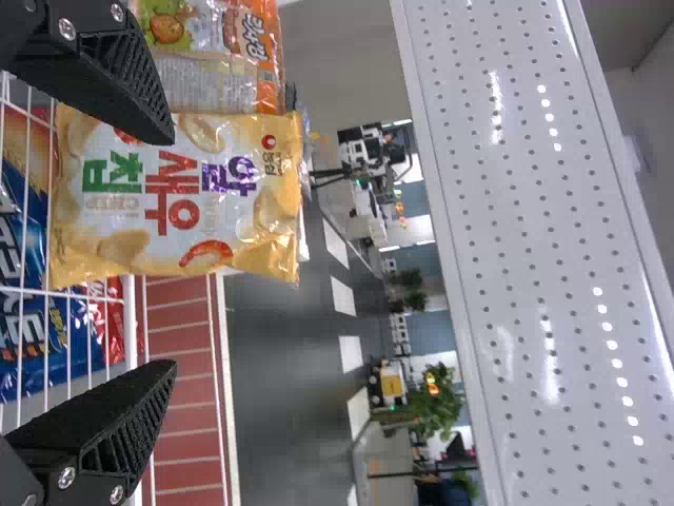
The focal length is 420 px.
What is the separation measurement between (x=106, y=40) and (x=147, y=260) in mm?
311

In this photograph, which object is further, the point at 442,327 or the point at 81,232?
the point at 442,327

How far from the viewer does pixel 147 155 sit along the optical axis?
0.388m

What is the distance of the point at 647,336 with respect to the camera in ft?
1.162

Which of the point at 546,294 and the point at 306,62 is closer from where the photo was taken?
the point at 546,294

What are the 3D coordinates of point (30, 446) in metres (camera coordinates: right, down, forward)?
(-0.077, 0.048, 0.101)

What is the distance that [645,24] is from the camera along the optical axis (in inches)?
77.85

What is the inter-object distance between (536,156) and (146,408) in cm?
39.7

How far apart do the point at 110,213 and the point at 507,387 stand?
0.390m

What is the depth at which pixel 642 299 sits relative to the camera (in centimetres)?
36.0

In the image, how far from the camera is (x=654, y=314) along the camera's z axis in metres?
0.357

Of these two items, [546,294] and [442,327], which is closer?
[546,294]

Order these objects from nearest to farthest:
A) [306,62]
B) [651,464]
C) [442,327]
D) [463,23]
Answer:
1. [651,464]
2. [463,23]
3. [306,62]
4. [442,327]

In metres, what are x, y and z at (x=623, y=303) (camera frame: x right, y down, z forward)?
(0.249, 0.046, 0.362)

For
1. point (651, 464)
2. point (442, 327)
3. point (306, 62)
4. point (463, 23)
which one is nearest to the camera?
point (651, 464)

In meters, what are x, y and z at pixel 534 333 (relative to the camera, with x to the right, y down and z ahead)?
(0.173, 0.075, 0.370)

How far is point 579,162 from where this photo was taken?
15.56 inches

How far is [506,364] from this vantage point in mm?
369

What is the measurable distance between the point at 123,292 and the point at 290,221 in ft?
0.677

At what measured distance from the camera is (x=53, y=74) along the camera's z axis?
0.104 meters

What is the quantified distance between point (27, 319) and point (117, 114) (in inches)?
14.06

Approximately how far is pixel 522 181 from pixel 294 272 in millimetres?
243

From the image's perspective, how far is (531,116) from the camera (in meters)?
0.412
